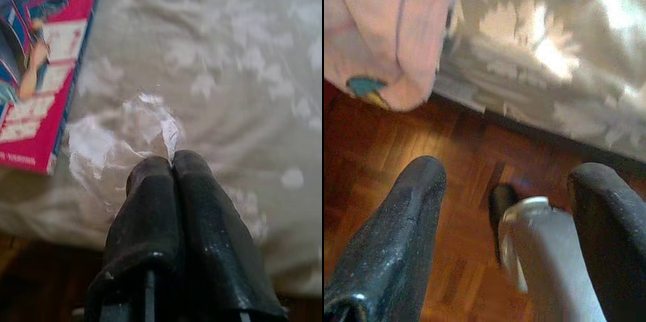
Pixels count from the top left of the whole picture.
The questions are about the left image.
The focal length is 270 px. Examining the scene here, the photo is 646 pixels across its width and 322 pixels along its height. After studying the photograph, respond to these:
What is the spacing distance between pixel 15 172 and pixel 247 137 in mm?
226

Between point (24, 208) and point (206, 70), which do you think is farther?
point (206, 70)

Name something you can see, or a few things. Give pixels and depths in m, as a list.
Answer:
- book [5, 80]: 0.244 m

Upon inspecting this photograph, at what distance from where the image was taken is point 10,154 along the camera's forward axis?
0.758 ft

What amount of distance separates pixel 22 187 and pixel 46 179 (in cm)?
2.4

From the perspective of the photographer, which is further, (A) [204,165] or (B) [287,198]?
(B) [287,198]

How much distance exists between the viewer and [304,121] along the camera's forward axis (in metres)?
0.288

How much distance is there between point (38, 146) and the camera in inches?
9.27

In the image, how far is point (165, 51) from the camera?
0.288 m

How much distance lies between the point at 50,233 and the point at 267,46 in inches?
12.04

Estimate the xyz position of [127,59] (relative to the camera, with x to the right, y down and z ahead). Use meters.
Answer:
(-0.035, -0.106, 0.280)

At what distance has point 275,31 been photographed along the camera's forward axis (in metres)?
0.310

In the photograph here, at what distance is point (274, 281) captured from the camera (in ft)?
0.927

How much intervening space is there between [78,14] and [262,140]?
0.227m

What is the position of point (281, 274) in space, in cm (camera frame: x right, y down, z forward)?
(12.4, 11.7, 28.1)

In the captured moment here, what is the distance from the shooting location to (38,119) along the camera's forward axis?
0.241m

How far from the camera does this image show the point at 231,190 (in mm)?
268

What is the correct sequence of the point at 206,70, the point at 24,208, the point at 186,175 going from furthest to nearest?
the point at 206,70, the point at 24,208, the point at 186,175
